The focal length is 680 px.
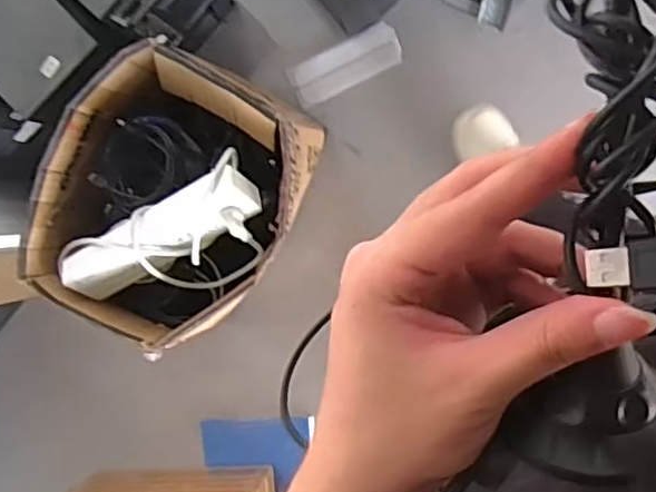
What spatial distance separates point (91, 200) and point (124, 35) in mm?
274

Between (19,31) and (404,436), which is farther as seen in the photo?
(19,31)

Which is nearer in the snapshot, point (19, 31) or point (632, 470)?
point (632, 470)

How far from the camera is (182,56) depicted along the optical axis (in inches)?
42.56

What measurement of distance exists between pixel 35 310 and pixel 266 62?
76.4 centimetres

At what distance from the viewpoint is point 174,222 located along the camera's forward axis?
3.467 feet

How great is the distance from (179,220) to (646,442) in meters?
0.906

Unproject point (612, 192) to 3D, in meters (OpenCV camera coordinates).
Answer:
(0.084, -0.016, 0.195)

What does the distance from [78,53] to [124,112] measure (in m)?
0.110

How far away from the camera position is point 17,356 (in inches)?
65.43

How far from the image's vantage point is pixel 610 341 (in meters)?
0.197

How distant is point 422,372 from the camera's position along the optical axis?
217 millimetres

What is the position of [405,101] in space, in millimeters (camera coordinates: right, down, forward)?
(154, -279, 1311)

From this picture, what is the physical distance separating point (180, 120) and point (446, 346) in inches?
38.76

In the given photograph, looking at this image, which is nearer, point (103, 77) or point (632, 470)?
point (632, 470)

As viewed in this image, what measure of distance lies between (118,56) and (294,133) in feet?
0.952

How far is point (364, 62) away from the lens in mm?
1338

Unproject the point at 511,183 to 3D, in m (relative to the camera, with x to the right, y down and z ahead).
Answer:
(0.056, -0.019, 0.204)

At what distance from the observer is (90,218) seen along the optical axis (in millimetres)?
1147

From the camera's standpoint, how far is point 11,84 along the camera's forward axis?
1.099 metres

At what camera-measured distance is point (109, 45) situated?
3.615ft
